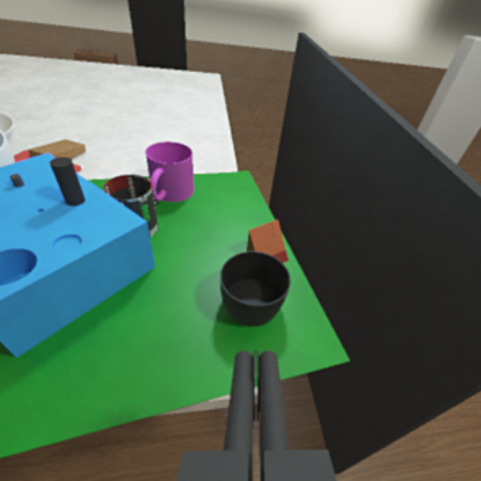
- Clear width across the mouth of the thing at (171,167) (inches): 2.7
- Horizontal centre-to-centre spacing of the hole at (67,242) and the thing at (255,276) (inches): 7.6
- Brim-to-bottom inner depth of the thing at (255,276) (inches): 1.8
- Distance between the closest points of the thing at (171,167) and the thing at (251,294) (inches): 6.8
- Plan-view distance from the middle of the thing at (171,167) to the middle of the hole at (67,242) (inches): 9.0
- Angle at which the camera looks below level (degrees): 42
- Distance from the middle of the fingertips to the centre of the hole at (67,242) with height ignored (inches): 9.4
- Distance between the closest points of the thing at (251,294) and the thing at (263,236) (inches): 0.7
